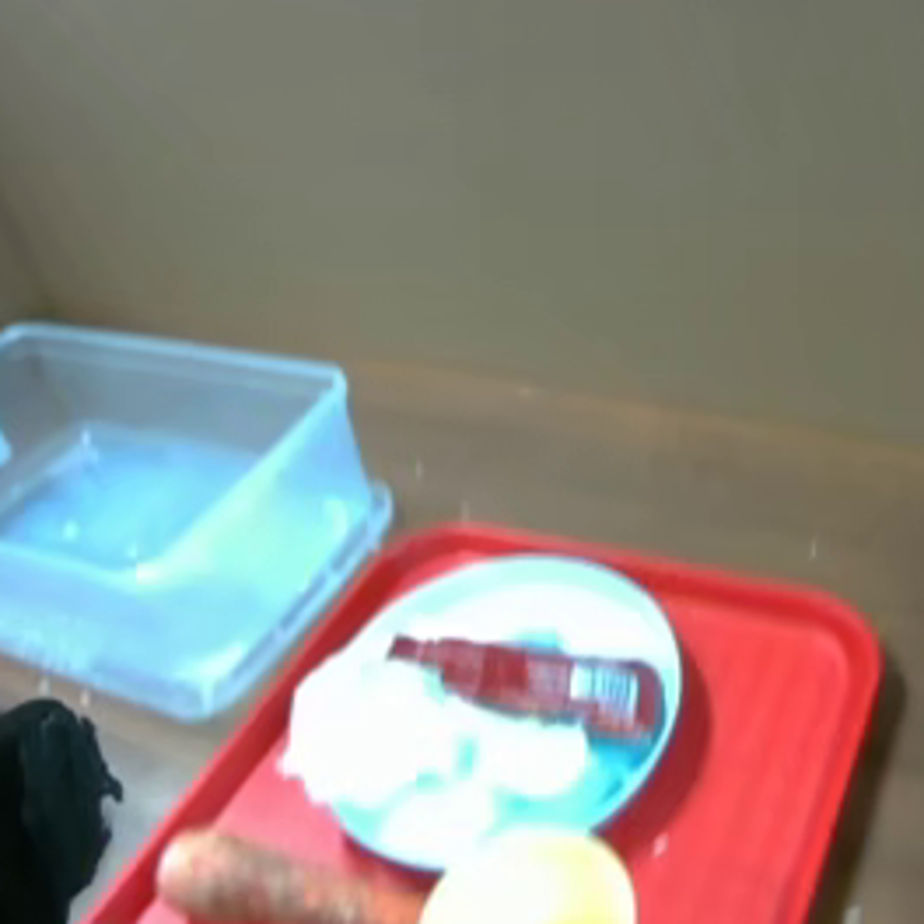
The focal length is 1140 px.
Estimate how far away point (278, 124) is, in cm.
79.1
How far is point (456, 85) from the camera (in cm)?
70.3
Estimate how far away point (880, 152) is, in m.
0.604
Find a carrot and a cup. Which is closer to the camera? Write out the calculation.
Carrot: at (232, 883), depth ≈ 48.5 cm
Cup: at (526, 911), depth ≈ 42.5 cm
Compare the depths: 42.5 < 48.5
Closer to the camera: cup
